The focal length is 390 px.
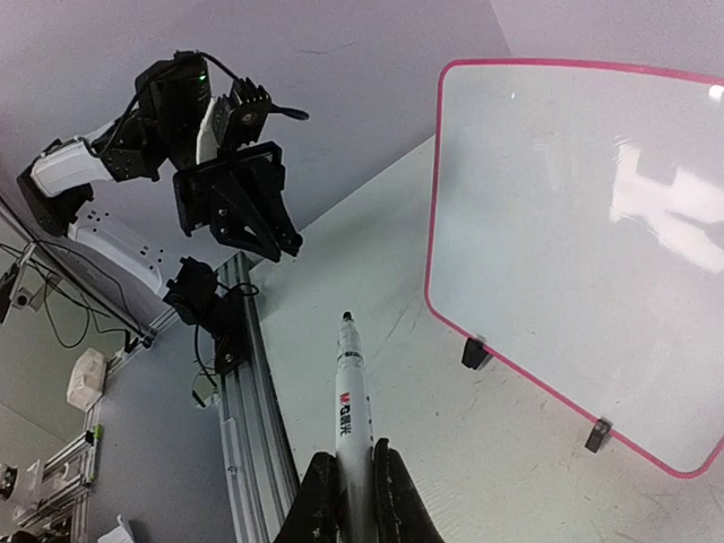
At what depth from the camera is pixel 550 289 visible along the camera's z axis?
11.81 inches

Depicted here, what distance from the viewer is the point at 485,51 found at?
73.2 centimetres

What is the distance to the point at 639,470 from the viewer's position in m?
0.241

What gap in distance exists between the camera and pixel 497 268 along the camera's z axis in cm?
34.9

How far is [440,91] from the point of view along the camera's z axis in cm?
35.4

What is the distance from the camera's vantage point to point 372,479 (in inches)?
3.27

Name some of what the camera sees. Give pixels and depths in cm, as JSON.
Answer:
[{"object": "white marker", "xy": [351, 408], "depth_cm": 10.0}]

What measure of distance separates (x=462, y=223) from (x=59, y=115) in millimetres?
706

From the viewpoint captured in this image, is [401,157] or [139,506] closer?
[139,506]

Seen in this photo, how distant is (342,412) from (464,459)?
30.2 cm

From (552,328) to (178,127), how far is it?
37.9 centimetres

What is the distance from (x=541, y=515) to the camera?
0.267 m

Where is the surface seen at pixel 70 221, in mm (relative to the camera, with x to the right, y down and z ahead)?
(-426, -76, 476)

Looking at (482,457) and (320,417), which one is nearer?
(482,457)

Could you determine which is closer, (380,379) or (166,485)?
(380,379)

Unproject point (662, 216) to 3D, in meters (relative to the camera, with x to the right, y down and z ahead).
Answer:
(0.207, -0.037, 0.203)

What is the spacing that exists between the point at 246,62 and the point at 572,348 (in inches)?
26.08

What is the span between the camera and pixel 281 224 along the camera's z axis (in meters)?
0.295
